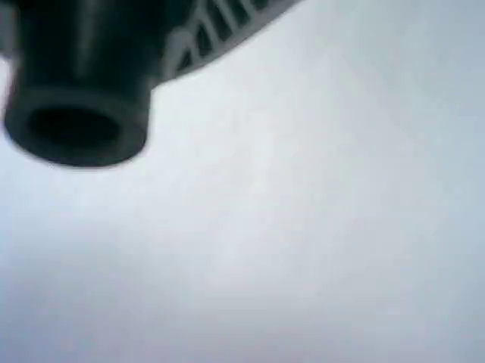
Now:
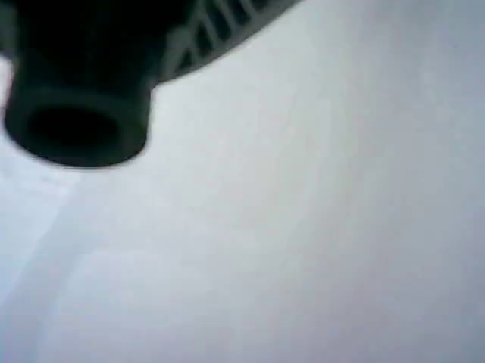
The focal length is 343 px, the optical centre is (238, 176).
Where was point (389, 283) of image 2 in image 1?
[464, 327]
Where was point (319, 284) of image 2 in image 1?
[382, 319]
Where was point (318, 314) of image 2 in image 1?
[371, 346]
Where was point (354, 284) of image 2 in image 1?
[424, 324]
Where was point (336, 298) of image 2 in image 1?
[397, 334]
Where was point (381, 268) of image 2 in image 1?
[462, 313]
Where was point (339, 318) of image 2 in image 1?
[394, 353]
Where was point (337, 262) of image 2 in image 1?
[412, 301]
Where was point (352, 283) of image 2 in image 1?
[422, 323]
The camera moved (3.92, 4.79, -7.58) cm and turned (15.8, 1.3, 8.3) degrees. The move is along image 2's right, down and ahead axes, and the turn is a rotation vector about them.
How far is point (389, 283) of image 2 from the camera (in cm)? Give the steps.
In image 1: (464, 327)
Lens distortion: small
Without the rotation = (464, 327) rotated by (-15.8, -1.3, -8.3) degrees = (519, 412)
Disparity in x = 519 − 389 = 130 px
Pixels from centre = 519 − 238 = 281 px
Depth = (focal length × move right − pixels from centre × move ahead) / disparity = (343 × 3.92 − 281 × (-7.58)) / 130 = (1344.56 − (-2129.98)) / 130 = 3474.54 / 130 = 26.7 cm
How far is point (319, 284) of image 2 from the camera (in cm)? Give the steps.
In image 1: (382, 319)
Lens distortion: small
Without the rotation = (382, 319) rotated by (-15.8, -1.3, -8.3) degrees = (425, 418)
Disparity in y = 418 − 284 = 134 px
Pixels from centre = 418 − 176 = 242 px
Depth = (focal length × move down − pixels from centre × move ahead) / disparity = (343 × 4.79 − 242 × (-7.58)) / 134 = (1642.97 − (-1834.36)) / 134 = 3477.33 / 134 = 26.0 cm
